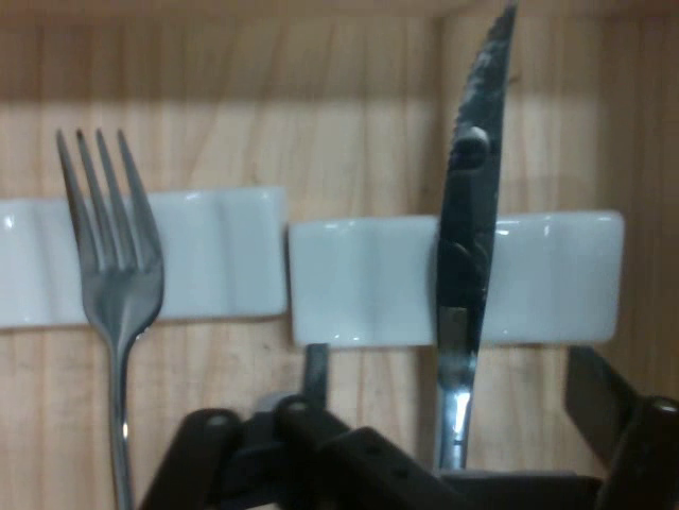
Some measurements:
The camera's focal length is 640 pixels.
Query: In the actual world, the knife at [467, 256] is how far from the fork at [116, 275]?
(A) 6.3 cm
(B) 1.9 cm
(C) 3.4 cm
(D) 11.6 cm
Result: (D)
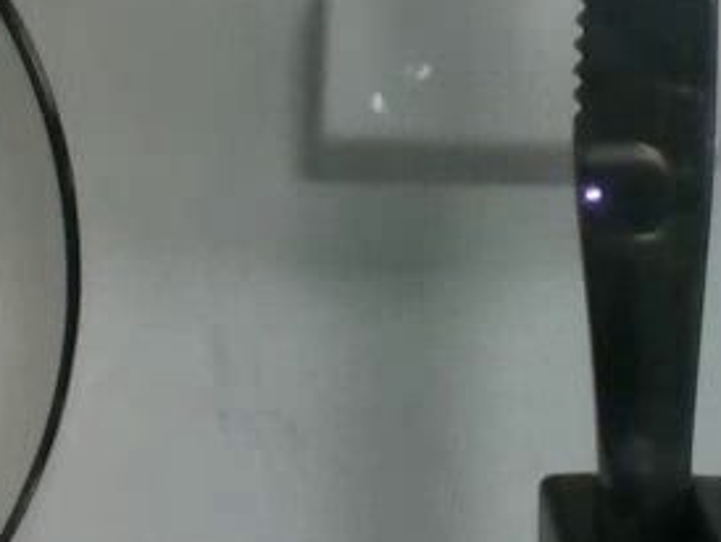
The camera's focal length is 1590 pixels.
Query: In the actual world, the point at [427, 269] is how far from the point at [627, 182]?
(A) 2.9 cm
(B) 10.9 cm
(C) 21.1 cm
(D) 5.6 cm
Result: (B)
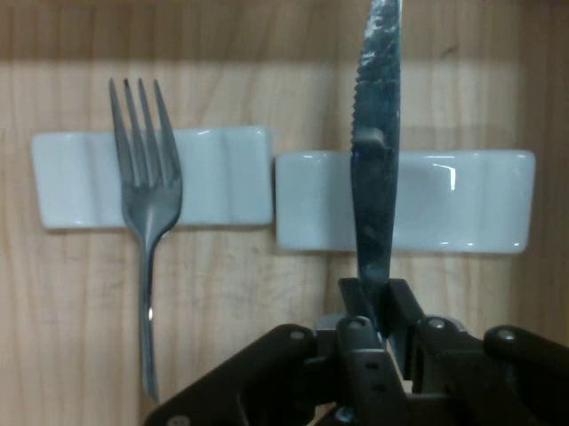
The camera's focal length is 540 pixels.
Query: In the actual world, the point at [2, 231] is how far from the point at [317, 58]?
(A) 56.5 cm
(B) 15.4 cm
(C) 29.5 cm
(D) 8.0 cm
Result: (B)
